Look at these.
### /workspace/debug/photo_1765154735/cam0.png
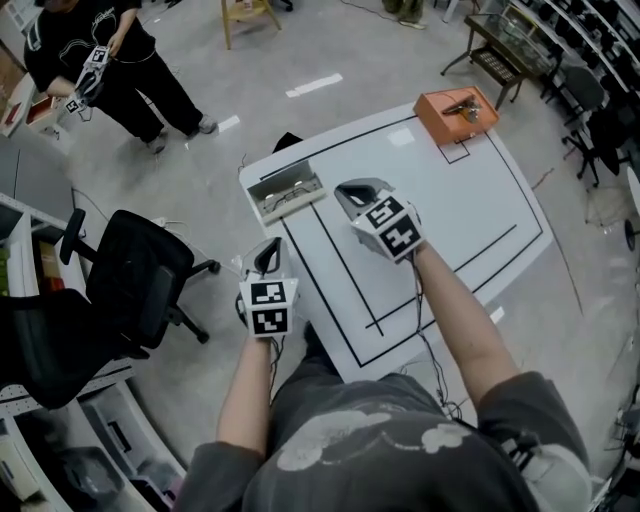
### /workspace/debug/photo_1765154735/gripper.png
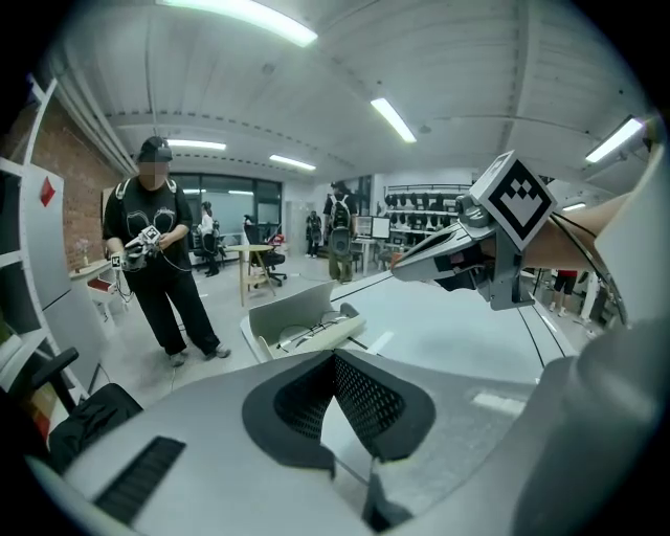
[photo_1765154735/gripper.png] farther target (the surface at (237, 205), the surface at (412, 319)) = The surface at (237, 205).
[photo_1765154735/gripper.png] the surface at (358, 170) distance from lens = 4.20 m.
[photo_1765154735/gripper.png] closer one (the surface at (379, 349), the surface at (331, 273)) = The surface at (379, 349).
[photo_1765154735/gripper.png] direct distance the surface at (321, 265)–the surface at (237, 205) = 3.15 m.
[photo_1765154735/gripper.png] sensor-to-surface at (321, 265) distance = 4.05 m.
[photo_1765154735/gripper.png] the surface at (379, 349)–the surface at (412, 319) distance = 0.12 m.
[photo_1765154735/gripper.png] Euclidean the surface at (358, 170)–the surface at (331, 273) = 3.33 m.
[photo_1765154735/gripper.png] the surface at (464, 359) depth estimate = 0.17 m.
